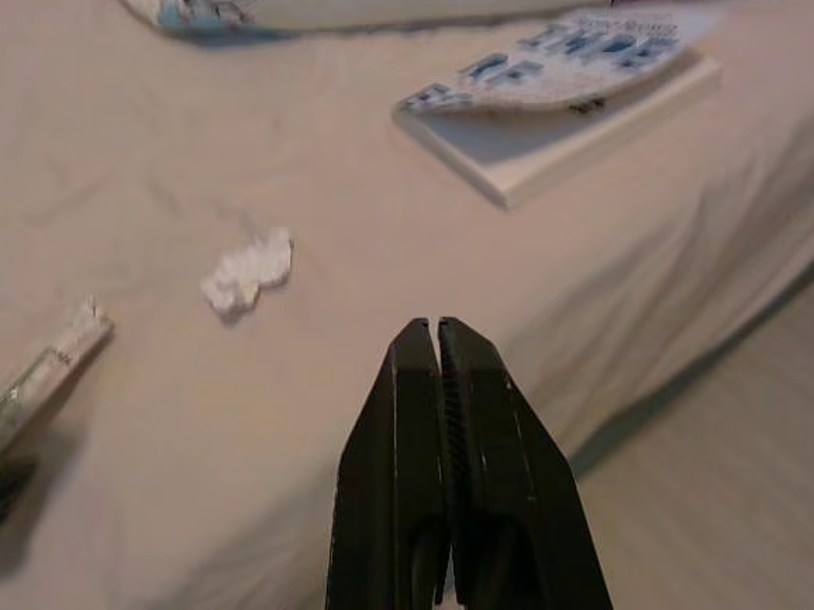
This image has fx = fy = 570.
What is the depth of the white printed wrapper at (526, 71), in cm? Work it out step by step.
True size ≈ 22.5 cm
Edge pixels: (402, 107), (718, 17)
Apparent size = √((718 - 402)² + (107 - 17)²) = 329 px
Distance from the camera = focal length · true size / apparent size = 570 · 22.5 / 329 = 39.0 cm
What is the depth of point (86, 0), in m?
0.769
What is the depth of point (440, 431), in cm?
7.5
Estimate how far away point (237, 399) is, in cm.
31.6
